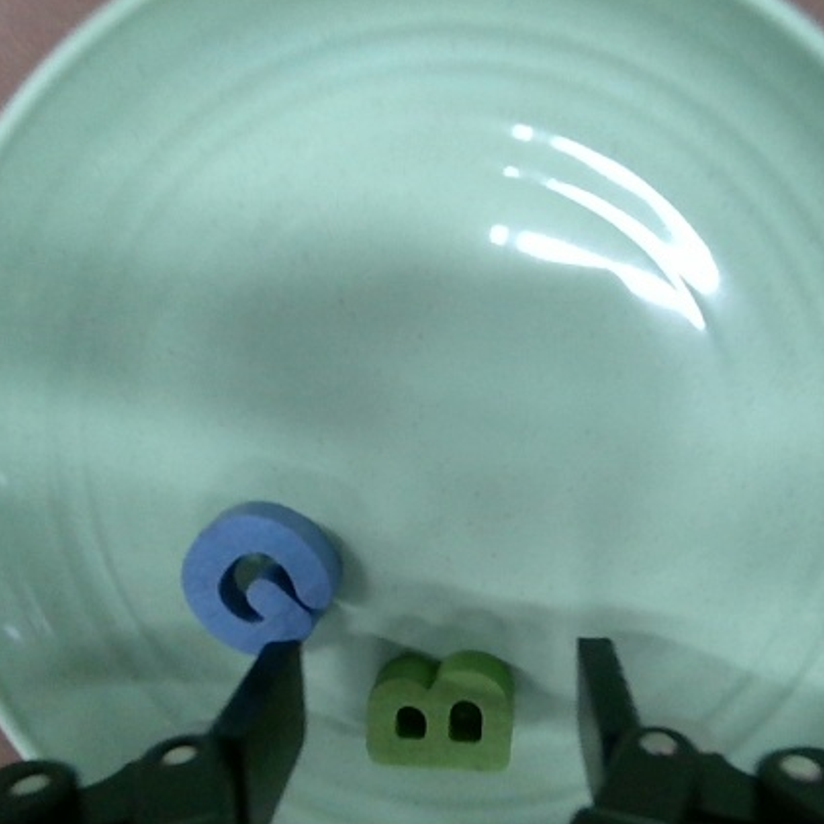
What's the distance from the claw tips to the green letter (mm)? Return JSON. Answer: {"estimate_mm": 11}
